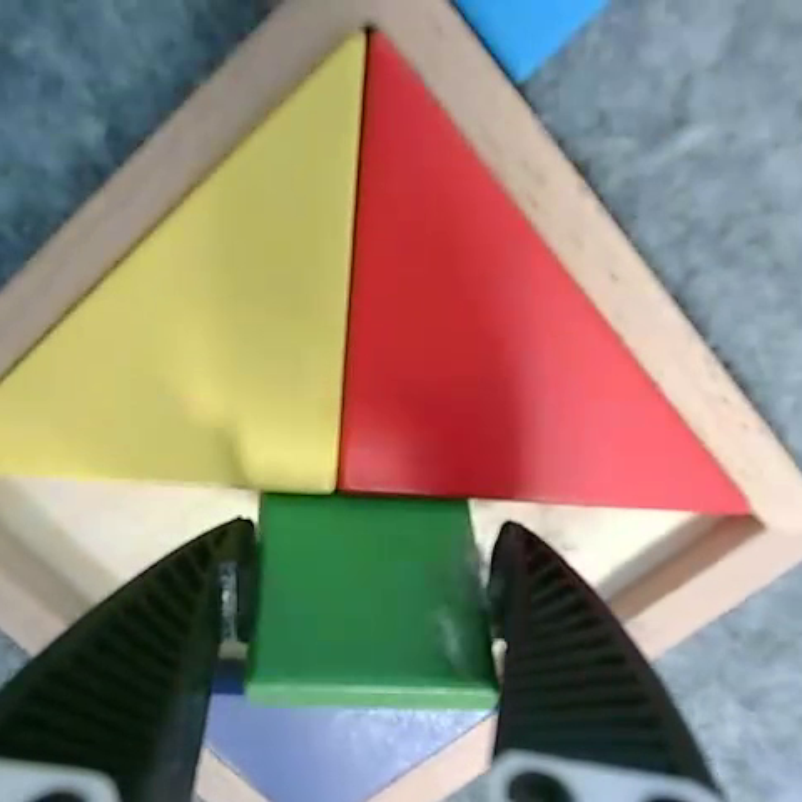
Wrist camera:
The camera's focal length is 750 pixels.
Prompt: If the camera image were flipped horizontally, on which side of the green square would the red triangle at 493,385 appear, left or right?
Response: left

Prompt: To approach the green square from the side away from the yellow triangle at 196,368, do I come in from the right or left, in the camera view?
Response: right

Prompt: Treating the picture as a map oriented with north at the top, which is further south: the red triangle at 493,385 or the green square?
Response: the green square

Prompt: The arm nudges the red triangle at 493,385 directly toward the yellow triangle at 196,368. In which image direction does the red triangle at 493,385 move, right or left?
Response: left

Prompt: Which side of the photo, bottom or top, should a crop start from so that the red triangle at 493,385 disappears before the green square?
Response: top

